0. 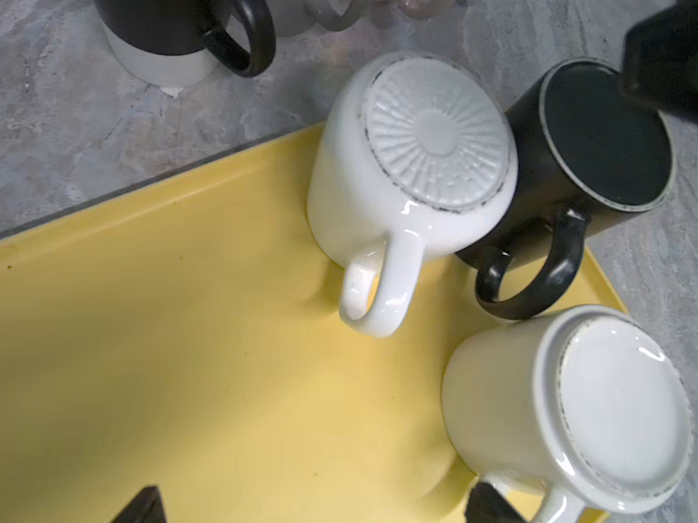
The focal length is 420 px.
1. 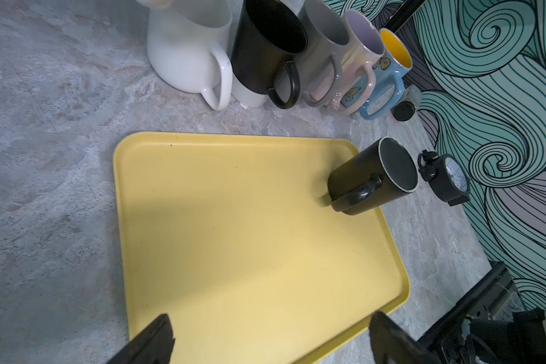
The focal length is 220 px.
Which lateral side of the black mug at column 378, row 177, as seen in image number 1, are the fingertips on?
Left
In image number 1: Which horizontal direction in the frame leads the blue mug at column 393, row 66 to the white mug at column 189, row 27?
Left
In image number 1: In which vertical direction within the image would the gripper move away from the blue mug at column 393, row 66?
Down
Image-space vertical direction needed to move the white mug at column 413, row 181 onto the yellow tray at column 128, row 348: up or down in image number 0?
Down
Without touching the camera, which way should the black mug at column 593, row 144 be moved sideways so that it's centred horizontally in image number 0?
Left
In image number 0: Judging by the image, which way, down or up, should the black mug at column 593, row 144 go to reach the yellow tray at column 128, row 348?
Down
